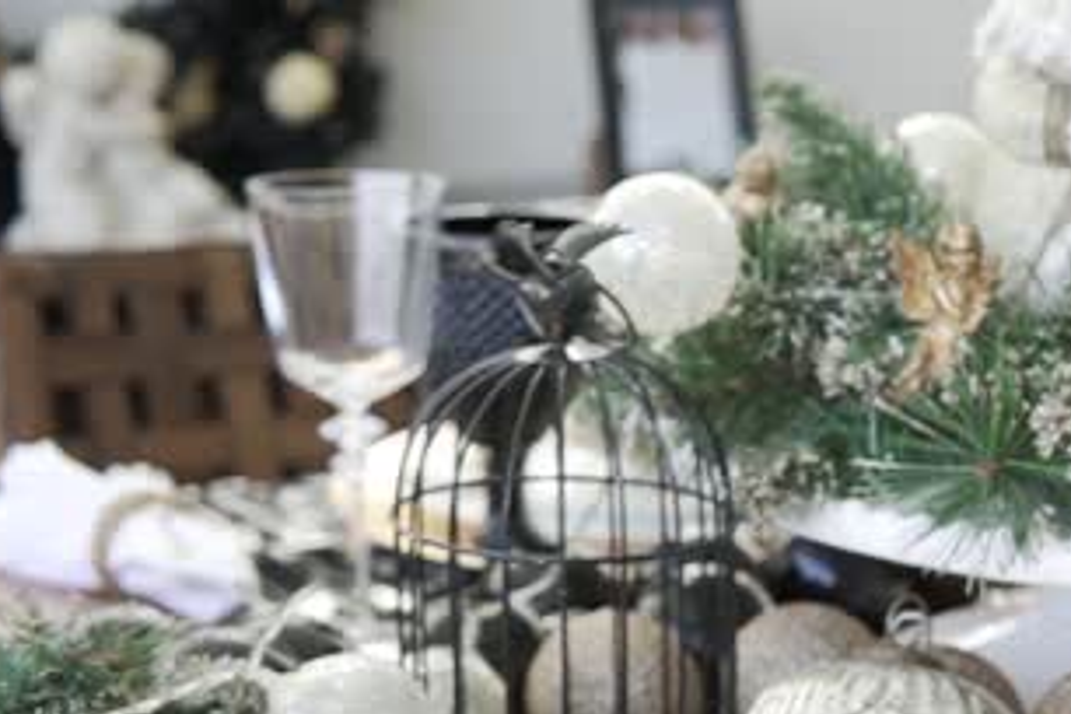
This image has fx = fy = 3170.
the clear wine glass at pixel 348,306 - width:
0.07 m
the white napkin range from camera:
1.35 m
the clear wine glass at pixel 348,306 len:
0.19 m
